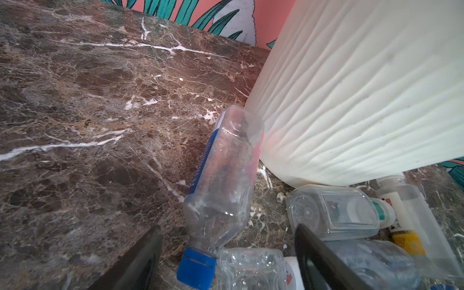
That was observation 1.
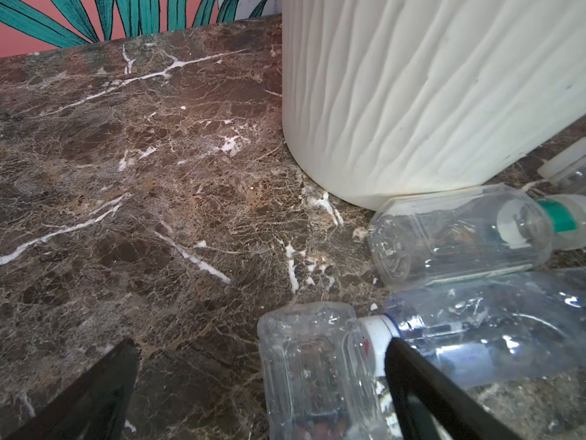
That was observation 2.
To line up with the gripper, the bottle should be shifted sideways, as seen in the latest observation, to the left.
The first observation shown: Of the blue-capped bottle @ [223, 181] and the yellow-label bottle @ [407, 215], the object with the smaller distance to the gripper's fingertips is the blue-capped bottle.
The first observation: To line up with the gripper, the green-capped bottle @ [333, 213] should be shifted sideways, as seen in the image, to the left.
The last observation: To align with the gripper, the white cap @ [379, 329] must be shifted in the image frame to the left.
